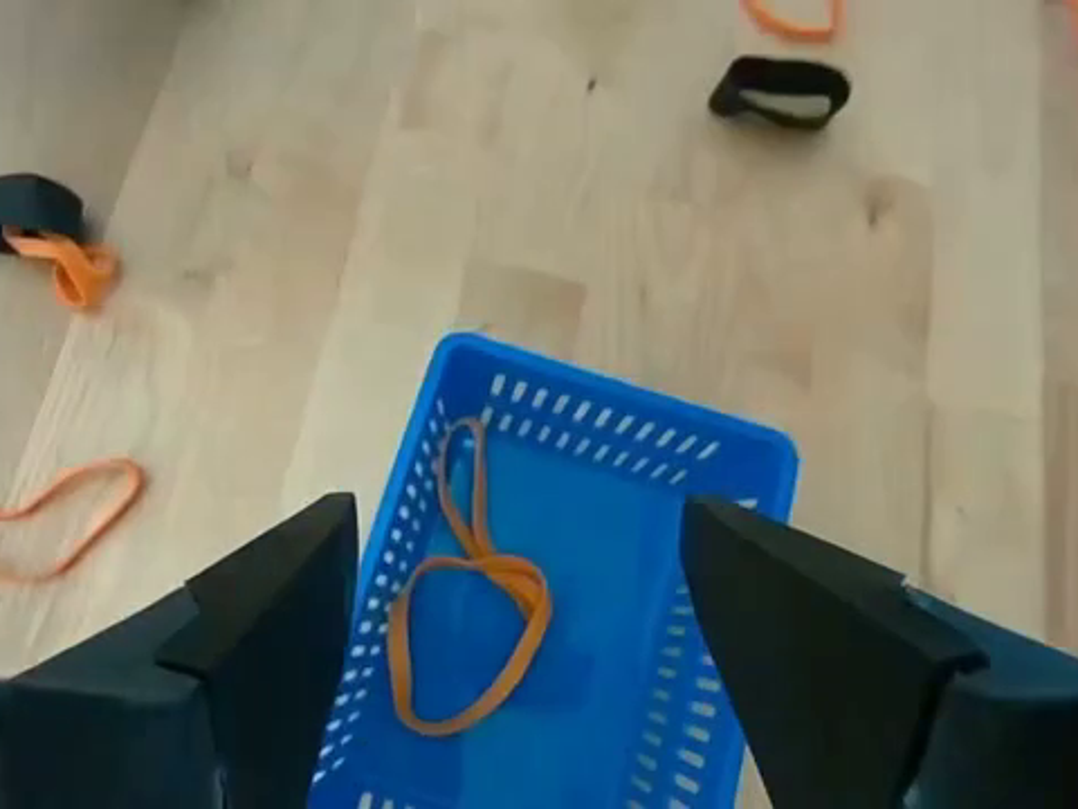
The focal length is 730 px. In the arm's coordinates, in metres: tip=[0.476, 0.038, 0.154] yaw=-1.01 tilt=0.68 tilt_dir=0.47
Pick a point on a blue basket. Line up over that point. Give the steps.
Blue basket: at (614, 731)
Where the gripper would land: (456, 606)
Offset right in the image ≈ 0.052 m
Offset up in the image ≈ -0.041 m
Image right, in the arm's axes = (cos(yaw), sin(yaw)) = (cos(-1.01), sin(-1.01)) = (0.532, -0.847)
Image up, in the arm's axes = (-sin(yaw), cos(yaw)) = (0.847, 0.532)
Move = offset right × image right + offset up × image up = 0.052 × (0.532, -0.847) + (-0.041) × (0.847, 0.532) = (-0.007, -0.066) m
Goal = tip + move = (0.476, 0.038) + (-0.007, -0.066) = (0.469, -0.028) m
Distance to move = √((-0.007)² + (-0.066)²) = 0.066 m
Lined up to begin with (within 0.02 m)? 0.066 ≥ 0.02, so no
